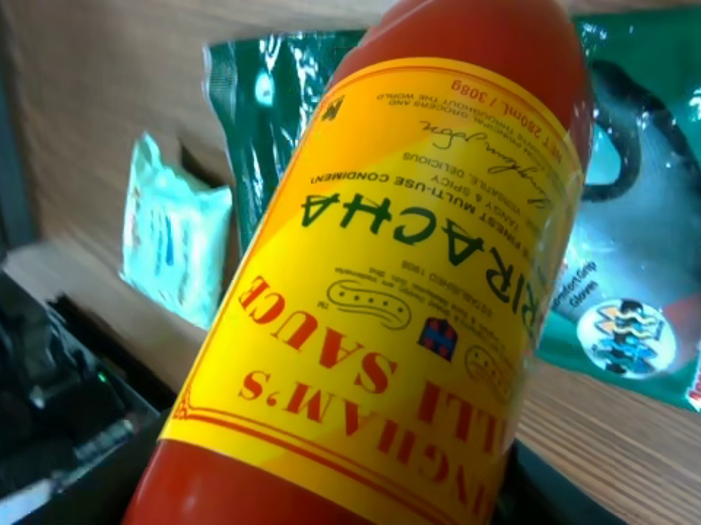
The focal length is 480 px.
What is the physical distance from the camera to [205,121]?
0.280 meters

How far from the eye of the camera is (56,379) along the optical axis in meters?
0.471

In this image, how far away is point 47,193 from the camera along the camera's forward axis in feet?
1.487

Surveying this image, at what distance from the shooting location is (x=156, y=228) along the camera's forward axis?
295 millimetres

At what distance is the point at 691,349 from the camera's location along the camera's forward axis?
16.3cm

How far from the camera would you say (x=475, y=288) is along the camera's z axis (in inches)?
2.73

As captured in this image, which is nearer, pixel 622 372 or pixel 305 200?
pixel 305 200

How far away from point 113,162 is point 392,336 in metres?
0.363

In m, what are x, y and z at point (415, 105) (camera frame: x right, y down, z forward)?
(0.011, -0.026, 0.079)

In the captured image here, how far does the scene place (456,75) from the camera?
0.266 feet

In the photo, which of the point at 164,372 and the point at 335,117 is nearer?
the point at 335,117

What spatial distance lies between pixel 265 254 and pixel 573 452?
0.210 meters

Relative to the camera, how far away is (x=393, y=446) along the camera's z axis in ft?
0.193

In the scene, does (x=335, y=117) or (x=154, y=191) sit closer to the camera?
(x=335, y=117)

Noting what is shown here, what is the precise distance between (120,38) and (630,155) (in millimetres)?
297

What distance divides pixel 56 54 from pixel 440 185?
0.389 metres

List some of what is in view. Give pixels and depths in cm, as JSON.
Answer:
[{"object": "yellow label", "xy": [408, 248], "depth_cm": 6.8}]

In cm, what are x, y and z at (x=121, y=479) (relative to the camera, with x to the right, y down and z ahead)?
(-3.2, 3.1, 6.5)
